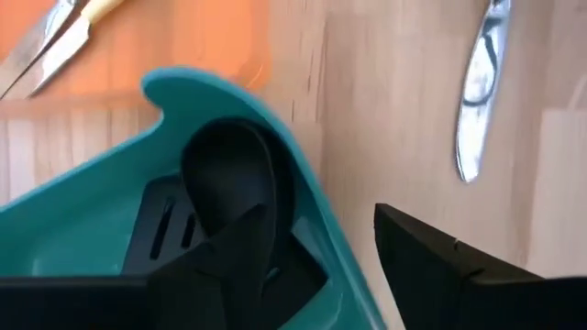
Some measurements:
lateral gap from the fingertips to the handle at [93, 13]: 6 inches left
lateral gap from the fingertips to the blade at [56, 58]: 8 inches left
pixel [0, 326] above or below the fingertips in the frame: below
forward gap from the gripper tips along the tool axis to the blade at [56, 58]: 6 inches
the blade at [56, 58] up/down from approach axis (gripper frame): 2 inches up
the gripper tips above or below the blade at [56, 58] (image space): below
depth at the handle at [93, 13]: 9 inches
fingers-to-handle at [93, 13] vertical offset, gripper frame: 4 inches up
